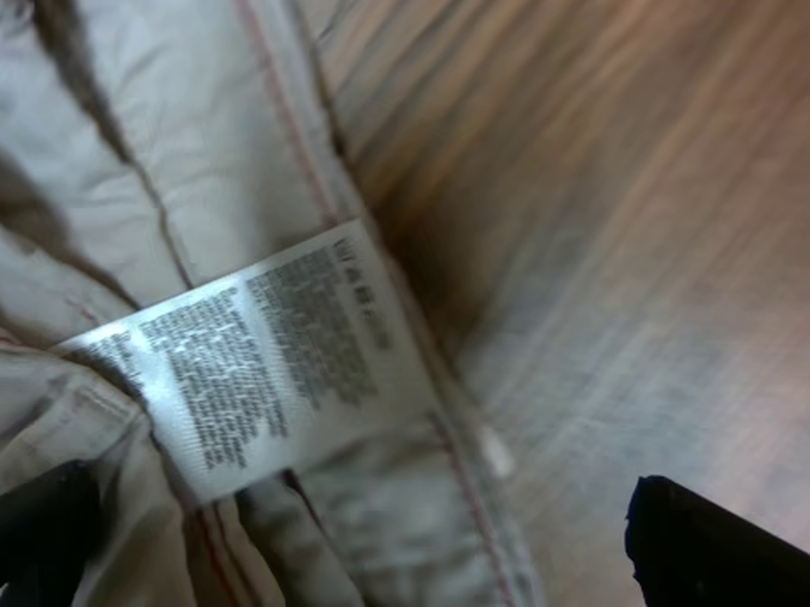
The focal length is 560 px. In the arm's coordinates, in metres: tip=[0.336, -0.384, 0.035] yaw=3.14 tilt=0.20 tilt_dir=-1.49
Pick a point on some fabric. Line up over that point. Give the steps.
Fabric: pixel (76, 159)
Going straight down, the gripper lands at: (365, 399)
Gap right in the picture ≈ -0.056 m
Gap up in the picture ≈ 0.055 m
Picture right, in the arm's axes = (cos(yaw), sin(yaw)) = (cos(3.14), sin(3.14)) = (-1.000, 0.002)
Picture up, in the arm's axes = (-sin(yaw), cos(yaw)) = (-0.002, -1.000)
Move = gap right · picture right + gap up · picture up = -0.056 · (-1.000, 0.002) + 0.055 · (-0.002, -1.000) = (0.056, -0.055) m
Goal = tip + move = (0.336, -0.384) + (0.056, -0.055) = (0.392, -0.439) m
Distance to move = √(0.056² + (-0.055)²) = 0.078 m
Lined up already (within 0.02 m)? 0.078 ≥ 0.02, so no
